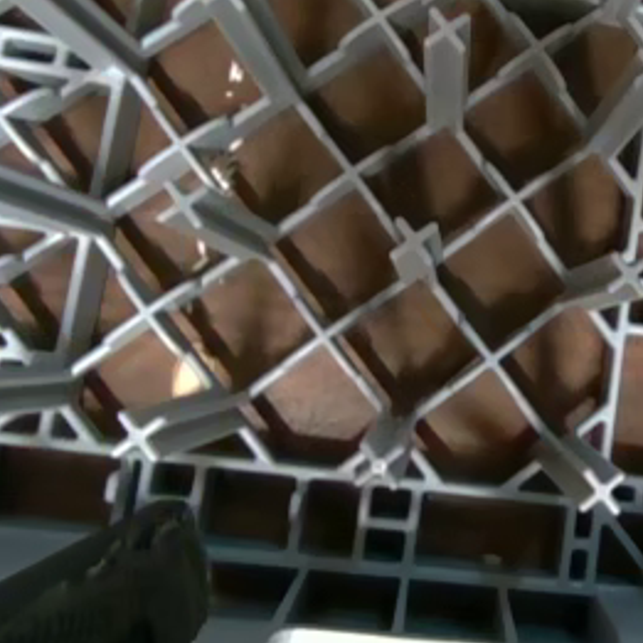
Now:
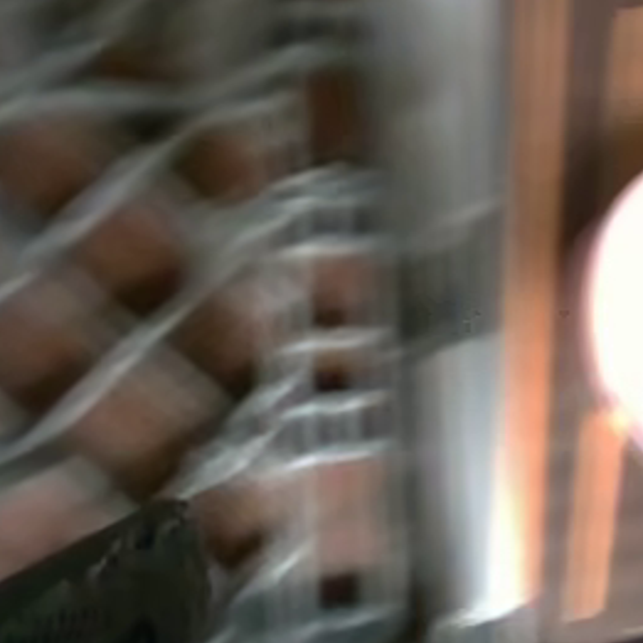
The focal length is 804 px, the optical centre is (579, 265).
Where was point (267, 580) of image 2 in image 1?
[579, 435]
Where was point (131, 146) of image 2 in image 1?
[540, 36]
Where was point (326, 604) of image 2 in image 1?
[630, 469]
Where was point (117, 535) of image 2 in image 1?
on the gripper
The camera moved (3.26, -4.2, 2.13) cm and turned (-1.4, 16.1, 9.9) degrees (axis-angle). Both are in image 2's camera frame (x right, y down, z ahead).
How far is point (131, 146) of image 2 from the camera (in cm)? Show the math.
Match in image 1: (540, 36)
Lens distortion: small
Without the rotation = (540, 36) rotated by (1.4, -16.1, -9.9) degrees = (259, 31)
Parallax in x = 259 - 131 = 128 px
Pixels from centre = 259 - 579 = -320 px
Depth = (focal length · move right - pixels from centre · move ahead) / parallax = (804 · 3.26 - (-320) · 2.13) / 128 = (2621.04 - (-681.6)) / 128 = 3302.64 / 128 = 25.8 cm
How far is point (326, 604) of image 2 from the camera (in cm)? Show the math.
Match in image 1: (630, 469)
Lens distortion: small
Without the rotation = (630, 469) rotated by (1.4, -16.1, -9.9) degrees = (436, 459)
Parallax in y = 459 - 604 = -145 px
Pixels from centre = 459 - 265 = 194 px
Depth = (focal length · move down - pixels from centre · move ahead) / parallax = (804 · (-4.2) - 194 · 2.13) / (-145) = (-3376.8 - 413.22) / (-145) = -3790.02 / (-145) = 26.1 cm
